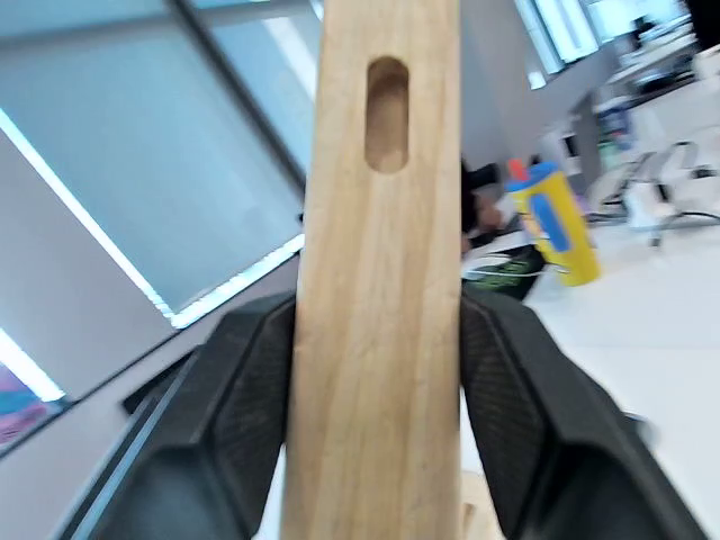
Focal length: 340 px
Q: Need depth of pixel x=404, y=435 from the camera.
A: 7.6 centimetres or so.
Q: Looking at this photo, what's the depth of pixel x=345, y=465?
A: About 7.5 centimetres.
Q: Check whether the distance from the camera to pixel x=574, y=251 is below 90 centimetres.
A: yes
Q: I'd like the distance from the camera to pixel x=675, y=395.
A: The camera is 33.6 centimetres from pixel x=675, y=395.
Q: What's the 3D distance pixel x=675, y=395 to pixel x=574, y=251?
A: Somewhere around 28.9 centimetres.
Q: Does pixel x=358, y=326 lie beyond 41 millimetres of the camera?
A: yes
